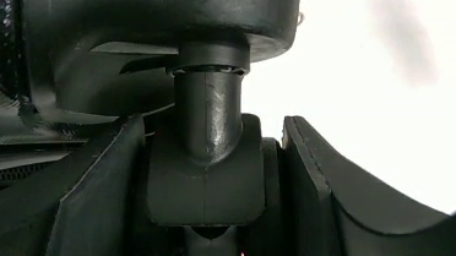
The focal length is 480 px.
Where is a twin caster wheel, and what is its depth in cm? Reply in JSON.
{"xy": [158, 250], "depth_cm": 11.4}
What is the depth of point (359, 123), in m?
0.357
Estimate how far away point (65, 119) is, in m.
0.125
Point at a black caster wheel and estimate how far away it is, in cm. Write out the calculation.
Pixel: (267, 244)
Opposite edges: (243, 231), (290, 229)
Apparent size = √((290 - 243)² + (231 - 229)²) = 47 px
True size ≈ 1.1 cm
Depth = focal length × true size / apparent size = 480 × 1.1 / 47 = 11.2 cm
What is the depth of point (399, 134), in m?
0.367
